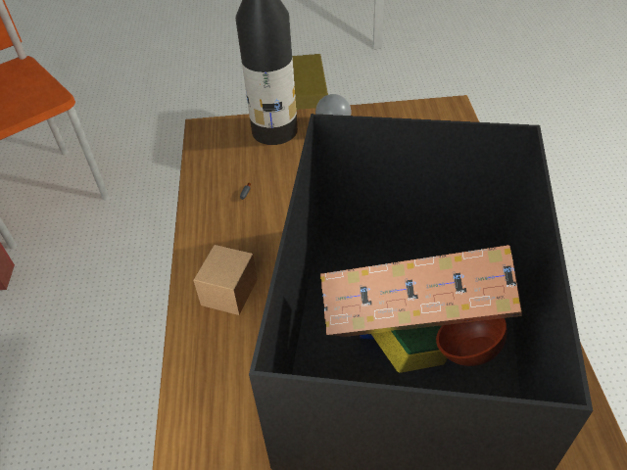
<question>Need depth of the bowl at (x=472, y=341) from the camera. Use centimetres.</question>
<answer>Measured from the camera, the bowl at (x=472, y=341) is 70.1 centimetres away.</answer>
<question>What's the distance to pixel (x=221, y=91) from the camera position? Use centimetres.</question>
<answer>Measured from the camera, pixel (x=221, y=91) is 285.9 centimetres away.</answer>
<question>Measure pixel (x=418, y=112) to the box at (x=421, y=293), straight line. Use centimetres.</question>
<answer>distance from pixel (x=418, y=112) to the box at (x=421, y=293) is roughly 62.6 centimetres</answer>
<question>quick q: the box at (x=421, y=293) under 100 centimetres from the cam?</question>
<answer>Yes.</answer>
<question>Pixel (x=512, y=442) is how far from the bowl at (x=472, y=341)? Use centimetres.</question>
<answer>The distance from the bowl at (x=472, y=341) to pixel (x=512, y=442) is 14.7 centimetres.</answer>
